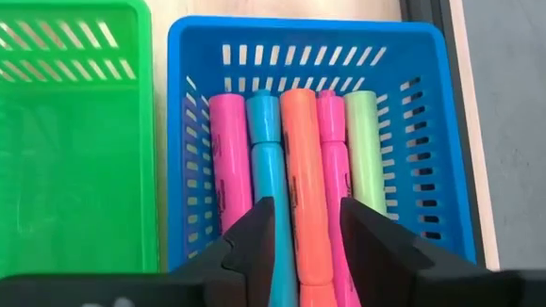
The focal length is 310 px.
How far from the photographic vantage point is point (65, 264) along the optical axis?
14.5cm

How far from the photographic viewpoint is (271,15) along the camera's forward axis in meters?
0.182

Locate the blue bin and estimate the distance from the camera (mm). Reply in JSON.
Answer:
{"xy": [428, 172], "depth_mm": 134}

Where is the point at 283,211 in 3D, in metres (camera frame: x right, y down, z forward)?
(0.005, 0.027, 0.145)

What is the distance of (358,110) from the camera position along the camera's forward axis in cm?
15.7

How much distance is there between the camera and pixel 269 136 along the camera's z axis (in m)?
0.149

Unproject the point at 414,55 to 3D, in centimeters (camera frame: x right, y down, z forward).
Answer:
(6.4, -4.5, 13.7)

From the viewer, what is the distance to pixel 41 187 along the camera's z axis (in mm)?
150

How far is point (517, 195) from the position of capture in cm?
94.5

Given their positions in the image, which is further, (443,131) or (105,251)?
(105,251)

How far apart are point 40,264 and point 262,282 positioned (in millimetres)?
129

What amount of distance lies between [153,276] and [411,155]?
0.434 feet

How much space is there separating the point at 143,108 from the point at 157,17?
0.307 ft

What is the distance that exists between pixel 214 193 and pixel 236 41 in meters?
0.074

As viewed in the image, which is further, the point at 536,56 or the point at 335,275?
the point at 536,56

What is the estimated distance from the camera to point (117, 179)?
154mm

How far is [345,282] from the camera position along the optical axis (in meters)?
0.144
